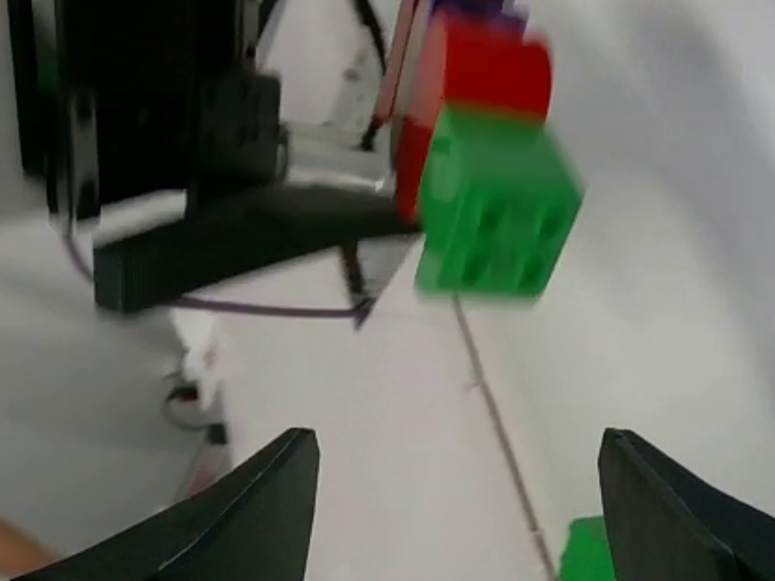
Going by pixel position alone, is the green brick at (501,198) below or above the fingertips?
above
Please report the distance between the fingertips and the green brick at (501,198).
approx. 6.3cm
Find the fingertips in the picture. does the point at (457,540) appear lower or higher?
lower
